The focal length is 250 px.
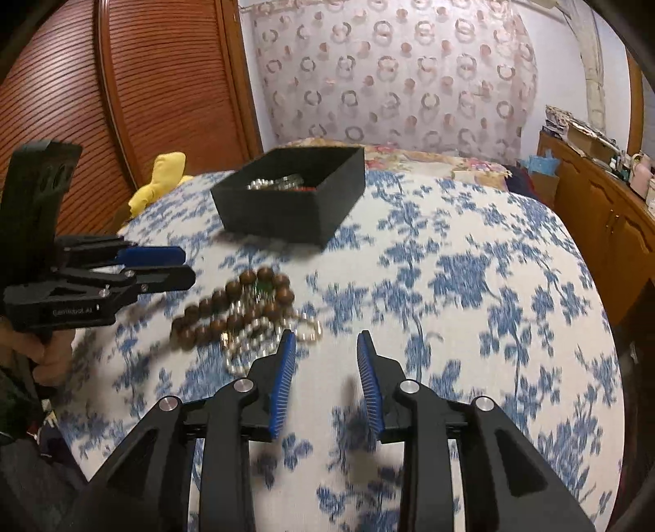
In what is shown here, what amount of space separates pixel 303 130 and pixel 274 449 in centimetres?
236.4

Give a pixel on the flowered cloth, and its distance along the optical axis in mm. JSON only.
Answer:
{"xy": [471, 287], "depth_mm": 175}

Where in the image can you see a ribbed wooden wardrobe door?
[123,102]

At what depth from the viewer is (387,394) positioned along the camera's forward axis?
0.258 ft

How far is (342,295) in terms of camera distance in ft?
0.607

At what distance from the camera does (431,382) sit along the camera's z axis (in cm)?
12.8

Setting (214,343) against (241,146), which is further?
(241,146)

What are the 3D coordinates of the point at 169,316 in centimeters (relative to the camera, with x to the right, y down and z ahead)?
(-13.7, 3.5, 18.8)

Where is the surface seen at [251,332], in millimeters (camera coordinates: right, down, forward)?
(-49, 37, 160)

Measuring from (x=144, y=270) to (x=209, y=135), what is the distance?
119.1 cm

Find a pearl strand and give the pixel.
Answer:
(250, 340)

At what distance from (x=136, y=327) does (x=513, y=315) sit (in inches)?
12.46

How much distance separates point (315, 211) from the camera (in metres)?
0.200

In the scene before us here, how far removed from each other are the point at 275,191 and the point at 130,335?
0.617 ft

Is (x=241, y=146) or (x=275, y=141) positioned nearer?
(x=241, y=146)

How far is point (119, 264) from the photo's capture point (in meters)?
0.149

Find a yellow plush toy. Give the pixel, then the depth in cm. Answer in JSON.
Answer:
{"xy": [164, 180], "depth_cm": 59.0}

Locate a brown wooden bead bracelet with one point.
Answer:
(221, 307)

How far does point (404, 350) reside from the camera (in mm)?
147

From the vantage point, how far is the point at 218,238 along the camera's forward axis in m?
0.265

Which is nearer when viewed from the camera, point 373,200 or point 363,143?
point 373,200

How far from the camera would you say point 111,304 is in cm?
10.1
